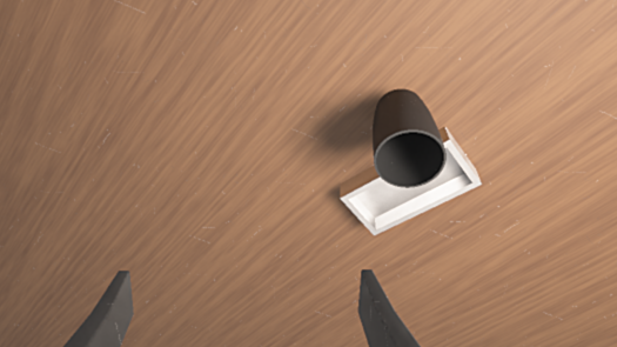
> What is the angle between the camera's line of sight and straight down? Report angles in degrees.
approximately 36°
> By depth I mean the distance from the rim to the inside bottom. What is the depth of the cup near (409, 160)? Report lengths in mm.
approximately 73 millimeters
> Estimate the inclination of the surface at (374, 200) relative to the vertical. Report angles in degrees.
approximately 90°
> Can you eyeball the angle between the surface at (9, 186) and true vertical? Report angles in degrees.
approximately 90°
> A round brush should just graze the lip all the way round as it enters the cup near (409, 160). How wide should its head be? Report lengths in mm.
approximately 50 millimeters
